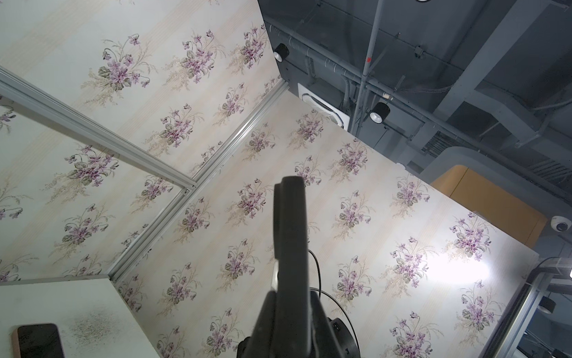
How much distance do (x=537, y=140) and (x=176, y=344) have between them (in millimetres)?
2679

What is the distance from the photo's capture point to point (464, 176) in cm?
211.7

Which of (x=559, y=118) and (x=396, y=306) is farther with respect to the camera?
(x=559, y=118)

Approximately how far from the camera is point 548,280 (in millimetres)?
652

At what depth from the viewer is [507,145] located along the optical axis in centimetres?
210.7

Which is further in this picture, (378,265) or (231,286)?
(231,286)

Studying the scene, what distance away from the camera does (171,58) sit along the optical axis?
62.1 centimetres

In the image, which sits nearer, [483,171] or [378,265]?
[378,265]

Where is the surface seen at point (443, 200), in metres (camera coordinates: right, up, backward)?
(0.554, -0.070, -0.801)

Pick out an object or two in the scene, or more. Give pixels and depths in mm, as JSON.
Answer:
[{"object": "pink-edged phone", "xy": [39, 350], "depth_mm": 502}]

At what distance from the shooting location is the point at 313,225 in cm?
85.1

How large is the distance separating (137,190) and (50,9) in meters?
0.480

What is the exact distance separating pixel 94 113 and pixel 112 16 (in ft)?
0.686

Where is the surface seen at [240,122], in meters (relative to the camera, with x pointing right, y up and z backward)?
(-0.187, 0.222, -0.968)

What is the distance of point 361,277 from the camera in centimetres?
77.7

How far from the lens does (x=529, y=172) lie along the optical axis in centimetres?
200.8

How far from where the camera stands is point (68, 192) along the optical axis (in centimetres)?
61.0

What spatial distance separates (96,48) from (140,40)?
0.297 feet
